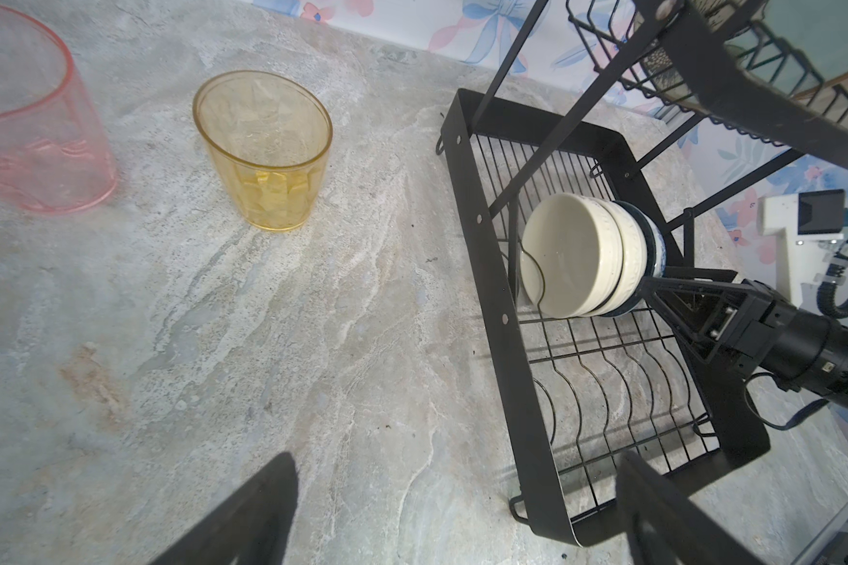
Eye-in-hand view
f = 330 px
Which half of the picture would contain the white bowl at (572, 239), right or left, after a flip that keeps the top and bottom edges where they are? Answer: left
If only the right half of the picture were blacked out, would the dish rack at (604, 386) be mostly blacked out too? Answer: yes
